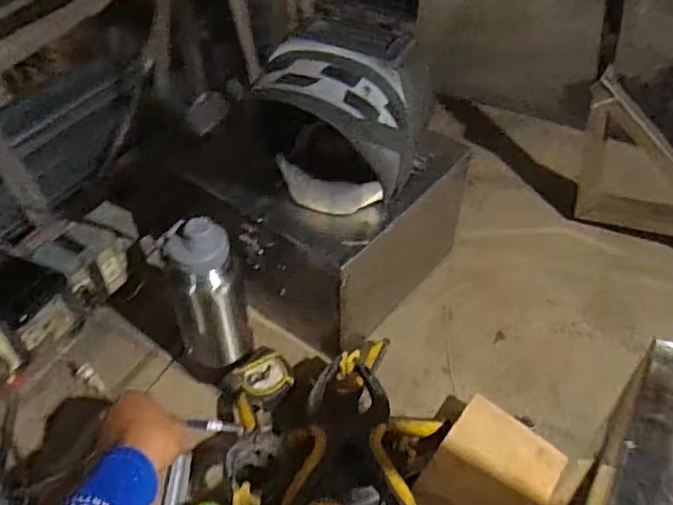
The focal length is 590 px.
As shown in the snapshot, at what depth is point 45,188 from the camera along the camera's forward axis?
4.898 feet

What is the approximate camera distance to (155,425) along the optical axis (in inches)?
22.16

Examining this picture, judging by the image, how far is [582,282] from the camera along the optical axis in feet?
2.953

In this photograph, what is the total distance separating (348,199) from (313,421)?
27.0cm

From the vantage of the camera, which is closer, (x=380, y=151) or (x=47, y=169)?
(x=380, y=151)

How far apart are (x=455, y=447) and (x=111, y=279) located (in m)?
0.488

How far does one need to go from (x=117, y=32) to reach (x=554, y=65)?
129.2cm

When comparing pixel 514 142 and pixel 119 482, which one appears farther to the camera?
pixel 514 142

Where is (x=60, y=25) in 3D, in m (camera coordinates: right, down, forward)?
(-0.529, -0.435, 1.124)

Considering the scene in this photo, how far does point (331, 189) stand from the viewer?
726 mm

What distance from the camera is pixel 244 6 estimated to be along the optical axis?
1.417 meters

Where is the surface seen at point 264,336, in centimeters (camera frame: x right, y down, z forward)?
(-10.9, 12.6, 88.4)

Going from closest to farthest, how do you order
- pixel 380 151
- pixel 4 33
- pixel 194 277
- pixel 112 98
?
pixel 380 151, pixel 194 277, pixel 4 33, pixel 112 98

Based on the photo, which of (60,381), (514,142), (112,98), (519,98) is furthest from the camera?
(519,98)

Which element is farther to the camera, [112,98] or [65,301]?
[112,98]

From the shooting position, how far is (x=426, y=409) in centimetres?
77.9

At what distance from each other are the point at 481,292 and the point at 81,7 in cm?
91.7

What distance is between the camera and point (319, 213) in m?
0.733

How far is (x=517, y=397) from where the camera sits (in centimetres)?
78.6

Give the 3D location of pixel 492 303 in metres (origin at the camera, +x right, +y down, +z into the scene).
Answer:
(0.239, 0.079, 0.905)

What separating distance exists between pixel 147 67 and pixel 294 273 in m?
0.902

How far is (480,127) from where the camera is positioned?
1253 millimetres

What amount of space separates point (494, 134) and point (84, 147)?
1.076m
